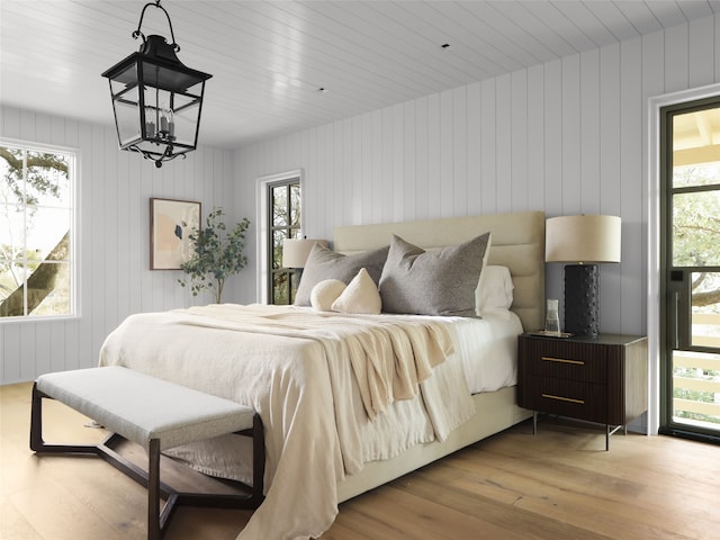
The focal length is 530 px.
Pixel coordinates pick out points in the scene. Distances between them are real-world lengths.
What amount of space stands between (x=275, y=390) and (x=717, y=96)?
303cm

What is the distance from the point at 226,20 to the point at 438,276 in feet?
6.49

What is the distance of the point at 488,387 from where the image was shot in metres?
3.08

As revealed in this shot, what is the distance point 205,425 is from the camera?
2021 millimetres

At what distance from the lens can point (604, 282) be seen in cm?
348

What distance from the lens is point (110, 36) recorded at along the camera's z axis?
3.29 m

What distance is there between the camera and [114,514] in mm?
2180

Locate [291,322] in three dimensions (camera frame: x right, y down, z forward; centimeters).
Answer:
(-38, 29, 293)

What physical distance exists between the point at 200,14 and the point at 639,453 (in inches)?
138

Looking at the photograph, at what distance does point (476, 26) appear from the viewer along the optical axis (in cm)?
319

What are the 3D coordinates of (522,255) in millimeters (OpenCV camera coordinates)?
(1132, -98, 3672)

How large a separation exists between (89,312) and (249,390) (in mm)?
3657

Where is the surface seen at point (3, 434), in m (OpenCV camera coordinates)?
(-2.19, 1.01, 3.24)

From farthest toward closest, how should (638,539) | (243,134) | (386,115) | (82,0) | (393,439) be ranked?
(243,134), (386,115), (82,0), (393,439), (638,539)

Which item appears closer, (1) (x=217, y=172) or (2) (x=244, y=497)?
(2) (x=244, y=497)

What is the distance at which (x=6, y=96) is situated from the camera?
4.38 m

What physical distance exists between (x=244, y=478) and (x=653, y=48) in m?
3.41

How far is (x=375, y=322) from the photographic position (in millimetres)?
2742

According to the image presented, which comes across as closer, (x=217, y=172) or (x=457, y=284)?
(x=457, y=284)

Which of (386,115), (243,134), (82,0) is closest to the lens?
(82,0)

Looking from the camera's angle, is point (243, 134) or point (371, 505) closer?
point (371, 505)

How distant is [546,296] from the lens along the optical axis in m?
3.75

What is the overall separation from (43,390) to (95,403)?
2.32ft
